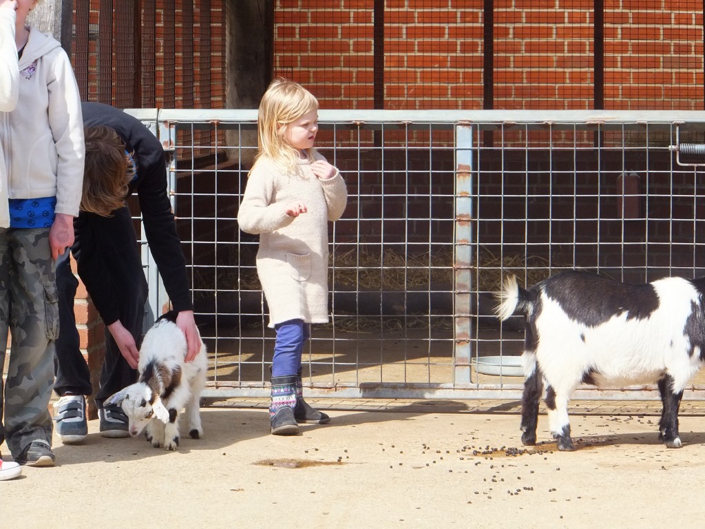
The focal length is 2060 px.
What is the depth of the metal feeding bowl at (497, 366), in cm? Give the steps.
Edges: (472, 366), (522, 366)
Real span ~ 28.5 cm
Span in pixels = 522 - 472 = 50 px
Distance from the camera = focal length * real span / span in pixels = 2060 * 28.5 / 50 = 1174.2 cm
